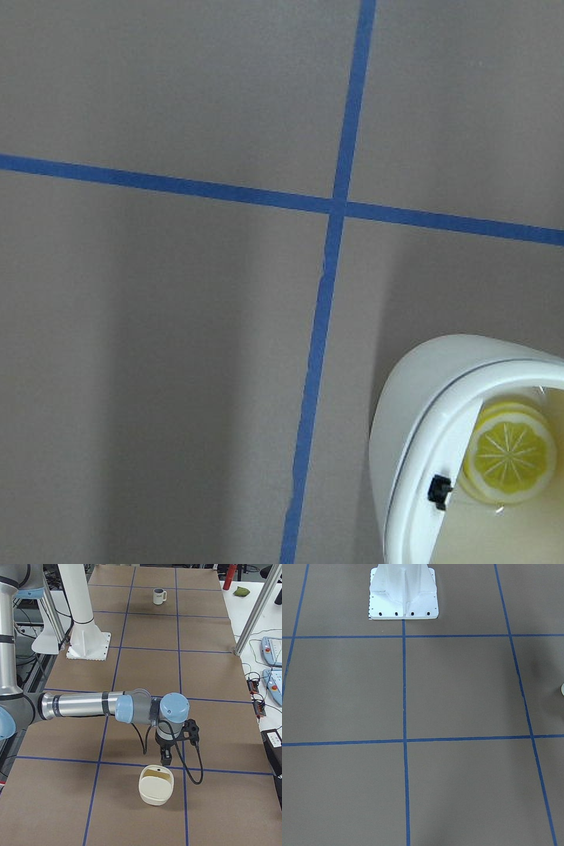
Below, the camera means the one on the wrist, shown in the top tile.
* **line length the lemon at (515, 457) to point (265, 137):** 26.2cm
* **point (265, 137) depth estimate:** 35.7cm
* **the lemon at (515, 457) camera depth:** 34.3cm
